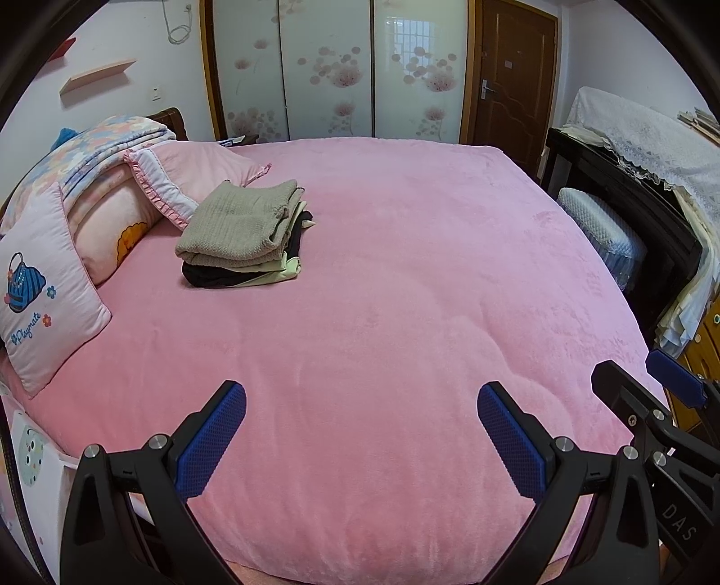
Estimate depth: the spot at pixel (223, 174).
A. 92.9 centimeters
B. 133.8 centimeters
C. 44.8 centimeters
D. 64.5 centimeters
A

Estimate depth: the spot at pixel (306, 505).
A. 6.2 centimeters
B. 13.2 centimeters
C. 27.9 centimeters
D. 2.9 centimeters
C

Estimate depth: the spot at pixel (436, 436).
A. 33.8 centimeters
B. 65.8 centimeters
A

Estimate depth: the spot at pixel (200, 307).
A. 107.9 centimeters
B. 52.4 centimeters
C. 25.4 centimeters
B

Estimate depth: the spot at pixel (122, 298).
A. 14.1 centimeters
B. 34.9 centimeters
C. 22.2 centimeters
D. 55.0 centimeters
D

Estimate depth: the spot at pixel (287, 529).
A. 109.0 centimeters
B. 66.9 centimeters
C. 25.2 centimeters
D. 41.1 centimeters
C

